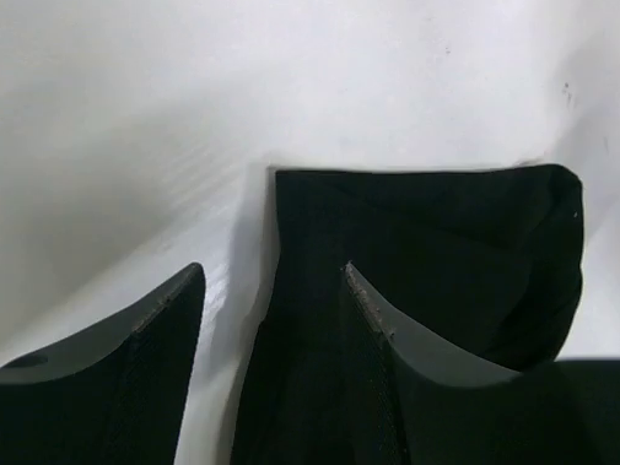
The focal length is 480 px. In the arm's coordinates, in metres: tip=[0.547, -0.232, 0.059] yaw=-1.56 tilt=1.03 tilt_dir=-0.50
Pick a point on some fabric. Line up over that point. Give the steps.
Fabric: pixel (473, 252)
Spot straight below the gripper: (209, 261)
Error right in the image ≈ 0.155 m
Error up in the image ≈ -0.004 m
Image right, in the arm's axes = (cos(yaw), sin(yaw)) = (cos(-1.56), sin(-1.56)) = (0.011, -1.000)
Image up, in the arm's axes = (-sin(yaw), cos(yaw)) = (1.000, 0.011)
Move = error right · image right + error up · image up = 0.155 · (0.011, -1.000) + (-0.004) · (1.000, 0.011) = (-0.002, -0.155) m
New position = tip + move = (0.547, -0.232) + (-0.002, -0.155) = (0.545, -0.387) m
Length of the move = √((-0.002)² + (-0.155)²) = 0.155 m
Already lined up (within 0.02 m)? 0.155 ≥ 0.02, so no
